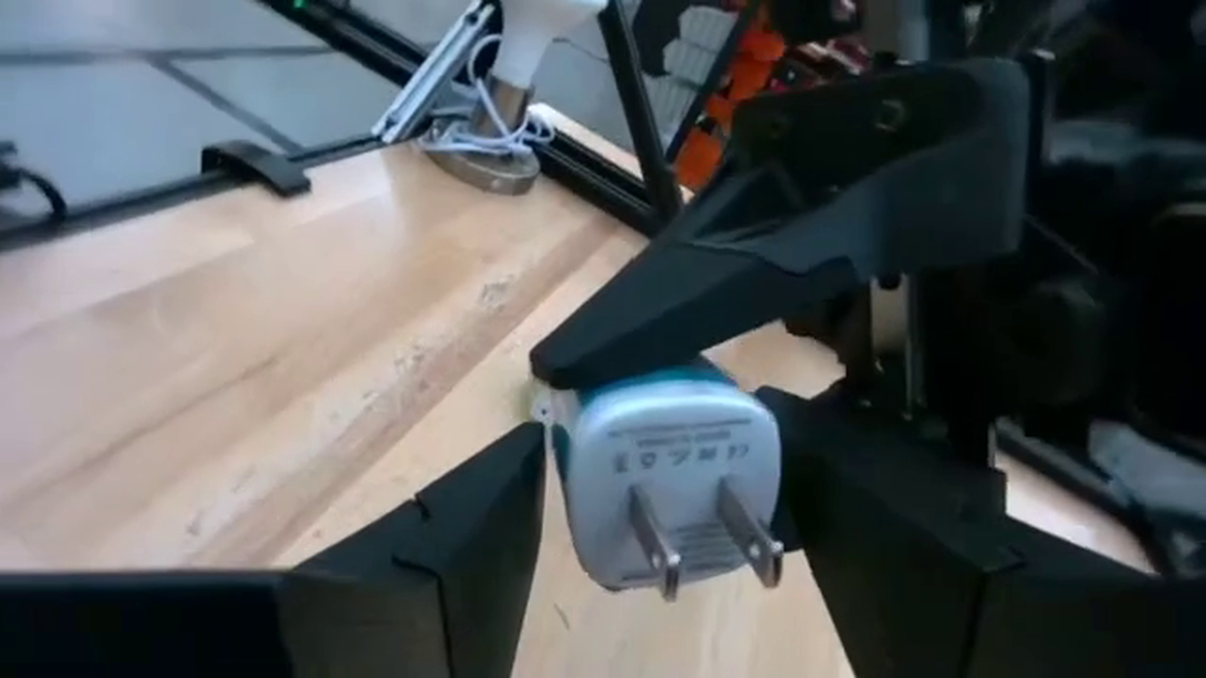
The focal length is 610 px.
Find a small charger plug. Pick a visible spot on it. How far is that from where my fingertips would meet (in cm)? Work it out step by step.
Where the fingertips would meet: at (665, 446), depth ≈ 10.9 cm
Small charger plug: at (664, 439), depth ≈ 8.8 cm
Forward = object depth − fingertip depth = 8.8 − 10.9 = -2.1 cm
Right of the fingertips ≈ -0.2 cm
Down from the fingertips ≈ -0.4 cm
Straight-line distance = √(forward² + right² + down²) = √((-2.1)² + (-0.2)² + (-0.4)²) = 2.1 cm
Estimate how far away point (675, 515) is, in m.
0.094
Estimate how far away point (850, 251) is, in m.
0.097
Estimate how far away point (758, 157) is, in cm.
12.8
